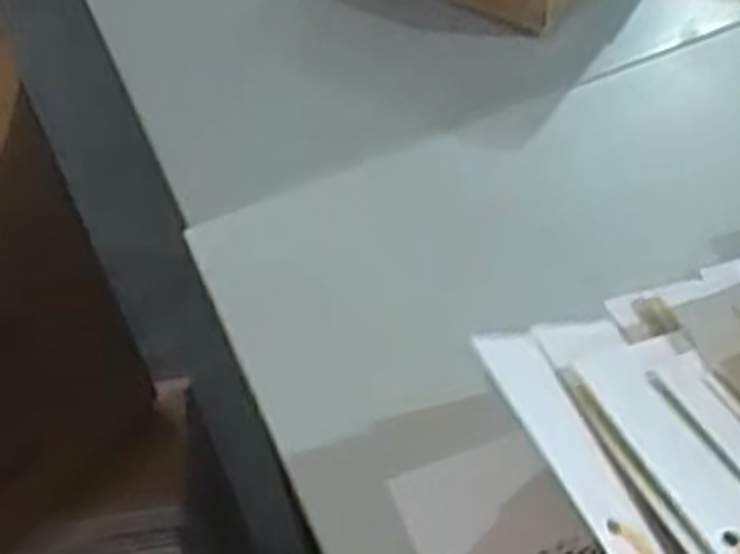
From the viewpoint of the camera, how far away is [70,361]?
0.82 m

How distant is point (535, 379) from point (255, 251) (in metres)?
0.17

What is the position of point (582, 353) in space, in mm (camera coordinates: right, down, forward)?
(73, 26, 389)

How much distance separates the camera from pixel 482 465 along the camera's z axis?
0.41 meters

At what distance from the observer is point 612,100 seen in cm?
53.7

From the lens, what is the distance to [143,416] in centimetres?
86.0

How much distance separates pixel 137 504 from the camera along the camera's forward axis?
87.7 centimetres

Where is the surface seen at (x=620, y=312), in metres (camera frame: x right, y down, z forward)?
(0.093, 0.013, 0.417)

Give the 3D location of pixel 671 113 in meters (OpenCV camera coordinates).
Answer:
(0.143, -0.078, 0.530)

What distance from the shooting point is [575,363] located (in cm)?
38.4

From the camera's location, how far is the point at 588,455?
363mm

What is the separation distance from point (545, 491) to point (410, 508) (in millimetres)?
47

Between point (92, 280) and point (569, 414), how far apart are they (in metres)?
0.48

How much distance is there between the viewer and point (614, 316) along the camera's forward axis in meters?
0.42

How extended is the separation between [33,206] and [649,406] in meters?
0.48

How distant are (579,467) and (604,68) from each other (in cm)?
25.9

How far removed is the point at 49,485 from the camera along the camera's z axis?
85.7 cm
